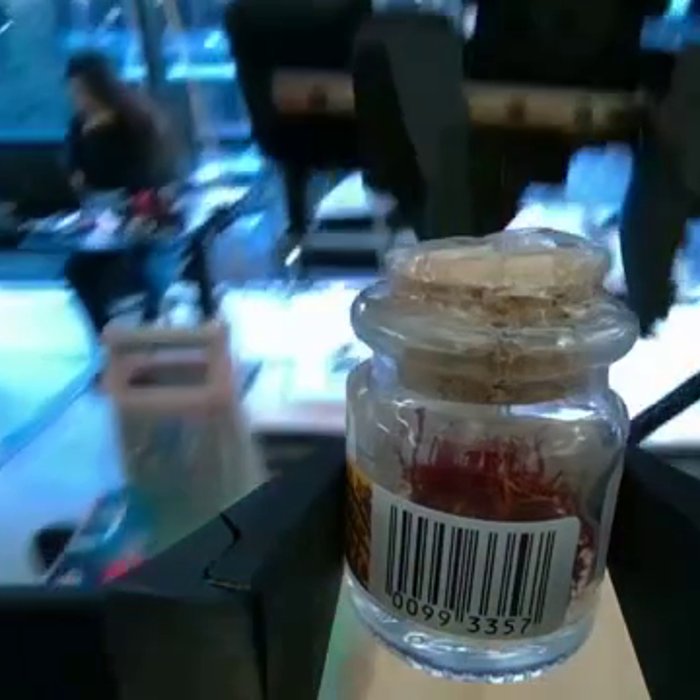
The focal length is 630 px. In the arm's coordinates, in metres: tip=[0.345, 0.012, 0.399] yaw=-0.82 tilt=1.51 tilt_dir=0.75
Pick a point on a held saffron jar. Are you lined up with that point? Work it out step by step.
Held saffron jar: at (489, 452)
Spot straight below the gripper: (470, 466)
Offset right in the picture: about -0.001 m
Offset up in the picture: about -0.026 m (measured in the arm's xy plane; from this camera angle, the point appears above the landing spot)
Picture right, in the arm's axes = (cos(yaw), sin(yaw)) = (cos(-0.82), sin(-0.82)) = (0.682, -0.731)
Picture up, in the arm's axes = (-sin(yaw), cos(yaw)) = (0.731, 0.682)
Move = offset right * picture right + offset up * picture up = -0.001 * (0.682, -0.731) + (-0.026) * (0.731, 0.682) = (-0.020, -0.017) m
New position = tip + move = (0.345, 0.012) + (-0.020, -0.017) = (0.325, -0.005) m
Length of the move = sqrt((-0.020)^2 + (-0.017)^2) = 0.026 m
Lined up (within 0.02 m)? 0.026 >= 0.02, so no
